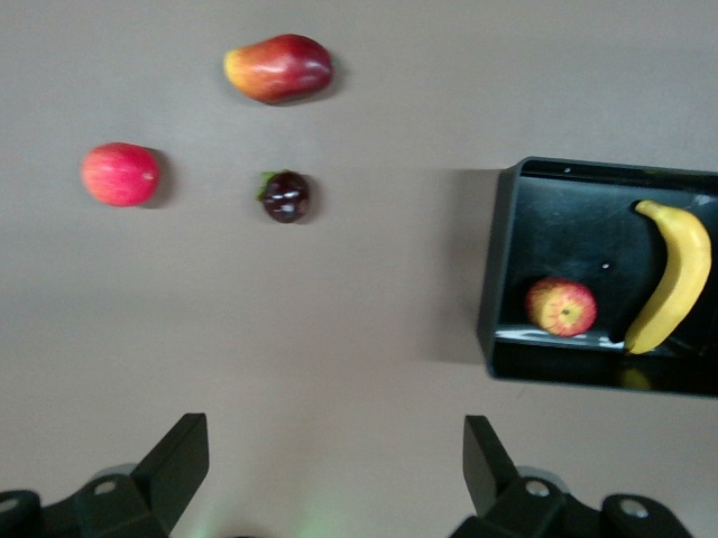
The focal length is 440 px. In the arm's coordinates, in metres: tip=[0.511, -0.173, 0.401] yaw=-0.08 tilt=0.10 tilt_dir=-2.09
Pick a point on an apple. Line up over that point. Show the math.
Apple: at (559, 305)
Going straight down, the gripper lands at: (367, 266)
Offset right in the picture ≈ 0.220 m
Offset up in the picture ≈ -0.036 m
Picture right, in the arm's axes = (cos(yaw), sin(yaw)) = (cos(-0.08), sin(-0.08)) = (0.997, -0.080)
Picture up, in the arm's axes = (-sin(yaw), cos(yaw)) = (0.080, 0.997)
Move = offset right * picture right + offset up * picture up = 0.220 * (0.997, -0.080) + (-0.036) * (0.080, 0.997) = (0.216, -0.053) m
Target = tip + move = (0.511, -0.173) + (0.216, -0.053) = (0.727, -0.226) m
Length of the move = sqrt(0.216^2 + (-0.053)^2) = 0.222 m
Lined up before moving (within 0.02 m)? 0.222 >= 0.02, so no
